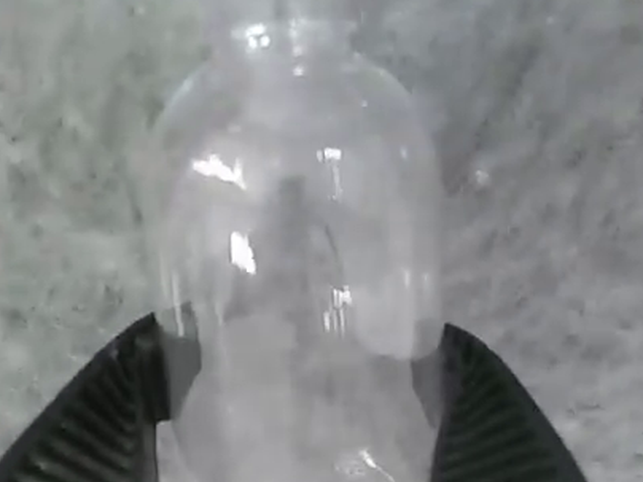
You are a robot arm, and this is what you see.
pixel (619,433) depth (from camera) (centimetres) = 16.5
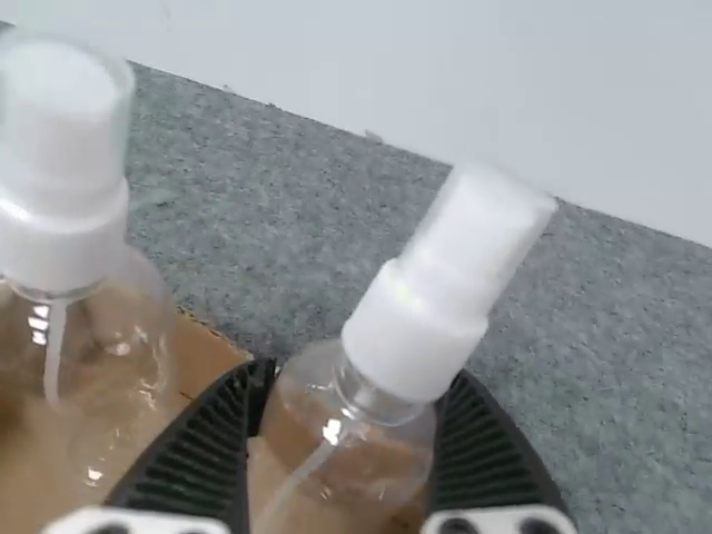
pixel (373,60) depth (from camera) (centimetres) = 37.6
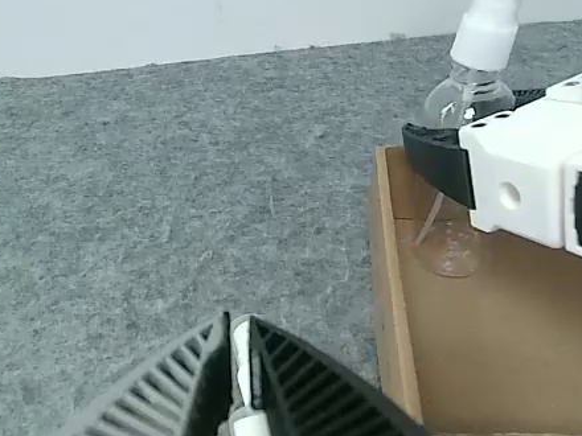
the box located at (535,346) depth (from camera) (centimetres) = 29.8
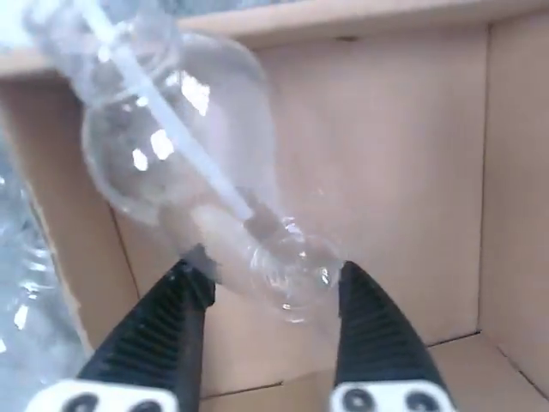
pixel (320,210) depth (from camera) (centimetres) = 19.3
